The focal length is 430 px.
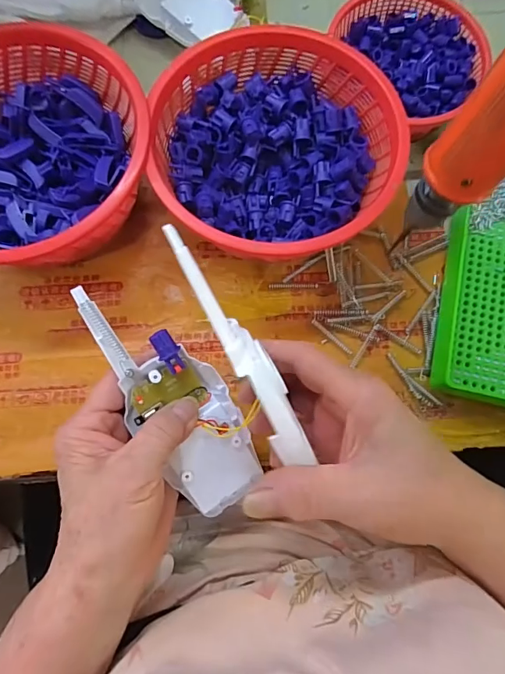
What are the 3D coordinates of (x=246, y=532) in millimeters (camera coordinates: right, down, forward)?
(-4, 141, 311)

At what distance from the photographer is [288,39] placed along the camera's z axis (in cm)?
32.2

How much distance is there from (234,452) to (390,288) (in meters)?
0.18

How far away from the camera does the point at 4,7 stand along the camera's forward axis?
36.8cm

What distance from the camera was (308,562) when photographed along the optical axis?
273 millimetres

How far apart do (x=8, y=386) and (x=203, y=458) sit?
0.17 meters

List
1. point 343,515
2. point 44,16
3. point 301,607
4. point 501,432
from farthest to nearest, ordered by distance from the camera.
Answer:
point 44,16, point 501,432, point 301,607, point 343,515

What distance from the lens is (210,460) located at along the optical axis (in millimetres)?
273

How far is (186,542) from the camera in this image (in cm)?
30.9

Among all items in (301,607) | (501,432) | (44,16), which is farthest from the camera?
(44,16)

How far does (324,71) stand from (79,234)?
8.96 inches

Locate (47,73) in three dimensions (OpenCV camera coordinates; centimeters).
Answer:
(-16.1, -20.7, 34.0)

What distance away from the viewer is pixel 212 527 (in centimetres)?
32.0

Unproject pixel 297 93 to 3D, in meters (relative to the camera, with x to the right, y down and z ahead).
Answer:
(0.035, -0.190, 0.339)

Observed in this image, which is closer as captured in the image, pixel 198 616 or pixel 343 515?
pixel 343 515

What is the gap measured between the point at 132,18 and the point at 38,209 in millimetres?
218

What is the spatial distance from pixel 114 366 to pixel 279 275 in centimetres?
15.6

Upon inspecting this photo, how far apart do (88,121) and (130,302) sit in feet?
0.48

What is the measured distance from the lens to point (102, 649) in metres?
0.24

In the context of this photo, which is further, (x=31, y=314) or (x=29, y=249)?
(x=31, y=314)

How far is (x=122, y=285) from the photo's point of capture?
349 millimetres

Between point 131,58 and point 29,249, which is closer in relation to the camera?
point 29,249

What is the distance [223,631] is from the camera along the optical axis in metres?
0.25
